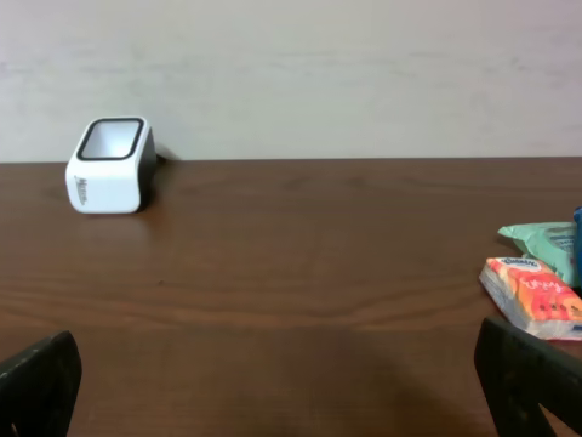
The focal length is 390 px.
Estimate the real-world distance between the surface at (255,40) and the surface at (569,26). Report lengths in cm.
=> 42.1 centimetres
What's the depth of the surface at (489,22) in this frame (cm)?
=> 53.5 centimetres
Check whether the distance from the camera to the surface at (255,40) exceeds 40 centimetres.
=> yes
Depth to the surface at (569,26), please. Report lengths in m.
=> 0.541 metres
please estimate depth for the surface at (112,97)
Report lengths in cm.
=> 56.6 centimetres
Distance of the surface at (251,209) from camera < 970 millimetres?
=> yes
